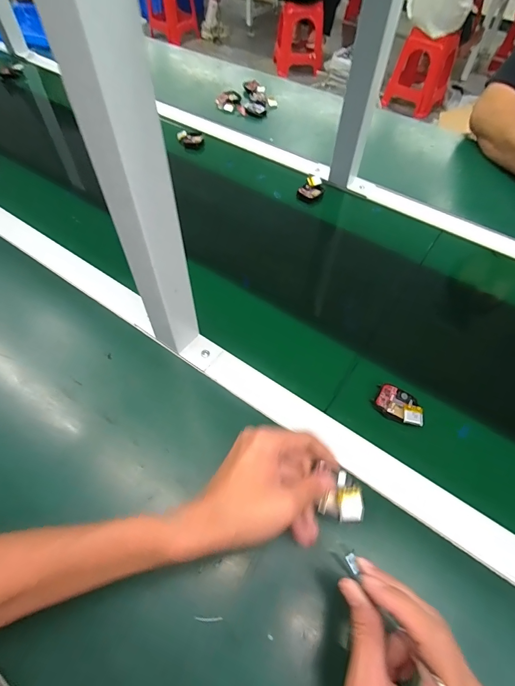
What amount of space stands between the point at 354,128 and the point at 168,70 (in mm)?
542

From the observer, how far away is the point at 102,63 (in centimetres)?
20.4

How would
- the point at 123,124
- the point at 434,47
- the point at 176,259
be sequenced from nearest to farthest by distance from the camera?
the point at 123,124, the point at 176,259, the point at 434,47

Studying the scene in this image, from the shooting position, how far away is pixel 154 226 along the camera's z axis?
0.997 feet

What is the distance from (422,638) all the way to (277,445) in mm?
150

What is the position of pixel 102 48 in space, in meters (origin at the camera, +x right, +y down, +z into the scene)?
(-0.086, -0.163, 0.200)

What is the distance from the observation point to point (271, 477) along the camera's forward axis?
29.5 cm

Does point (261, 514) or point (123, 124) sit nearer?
point (123, 124)

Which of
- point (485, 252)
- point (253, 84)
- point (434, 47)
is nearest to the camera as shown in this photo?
point (253, 84)

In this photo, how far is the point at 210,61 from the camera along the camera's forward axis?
0.931m

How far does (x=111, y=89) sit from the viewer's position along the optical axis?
0.215 meters

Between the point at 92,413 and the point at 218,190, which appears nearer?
the point at 218,190

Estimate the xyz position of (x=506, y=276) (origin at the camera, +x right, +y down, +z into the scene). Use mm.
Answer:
(699, -186, 1016)

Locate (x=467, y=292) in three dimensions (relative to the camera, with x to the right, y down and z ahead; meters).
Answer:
(0.626, -0.151, 1.079)

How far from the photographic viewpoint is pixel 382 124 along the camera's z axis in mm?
779

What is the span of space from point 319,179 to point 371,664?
2.106 ft

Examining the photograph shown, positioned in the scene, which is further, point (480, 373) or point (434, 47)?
point (434, 47)

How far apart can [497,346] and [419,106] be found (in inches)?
75.54

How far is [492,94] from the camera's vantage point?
703 mm

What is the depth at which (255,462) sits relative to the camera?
0.963 feet

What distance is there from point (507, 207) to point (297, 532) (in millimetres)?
681

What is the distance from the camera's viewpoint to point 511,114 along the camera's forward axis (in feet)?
2.222

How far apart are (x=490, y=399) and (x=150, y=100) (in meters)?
1.289
